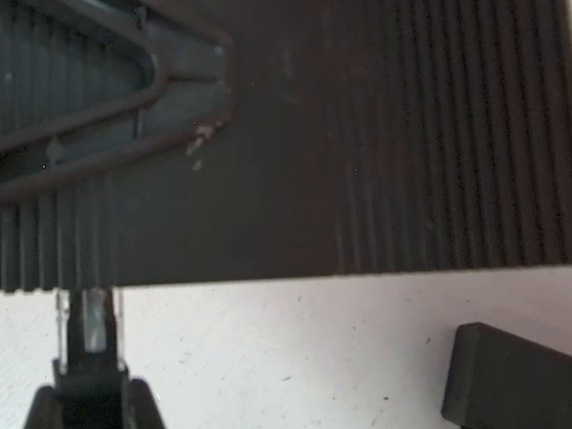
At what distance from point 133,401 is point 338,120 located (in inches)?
2.25

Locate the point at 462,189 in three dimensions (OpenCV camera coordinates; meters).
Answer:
(0.029, -0.005, 0.109)

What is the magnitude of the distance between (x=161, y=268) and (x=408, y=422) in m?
0.187

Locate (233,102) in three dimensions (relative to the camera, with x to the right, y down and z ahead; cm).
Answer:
(-0.8, -1.7, 8.6)

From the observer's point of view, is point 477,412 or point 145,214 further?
point 477,412

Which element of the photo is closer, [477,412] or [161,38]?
[161,38]

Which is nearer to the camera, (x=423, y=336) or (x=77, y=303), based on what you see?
(x=77, y=303)

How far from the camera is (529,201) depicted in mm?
114

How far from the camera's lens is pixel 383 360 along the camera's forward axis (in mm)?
254

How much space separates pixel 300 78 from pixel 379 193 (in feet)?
0.076

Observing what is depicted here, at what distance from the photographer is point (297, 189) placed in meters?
0.096

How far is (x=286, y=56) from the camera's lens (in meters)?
0.094

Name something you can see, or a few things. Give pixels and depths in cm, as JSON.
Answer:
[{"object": "power adapter", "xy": [546, 408], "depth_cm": 23.0}, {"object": "plug", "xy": [85, 343], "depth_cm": 9.2}, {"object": "switch", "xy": [373, 84], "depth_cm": 10.1}]

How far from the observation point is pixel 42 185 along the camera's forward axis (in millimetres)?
69

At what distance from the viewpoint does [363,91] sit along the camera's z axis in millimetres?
100

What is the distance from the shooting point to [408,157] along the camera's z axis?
105 mm

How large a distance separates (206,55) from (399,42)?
1.49 inches

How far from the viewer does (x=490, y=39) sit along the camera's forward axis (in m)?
0.110
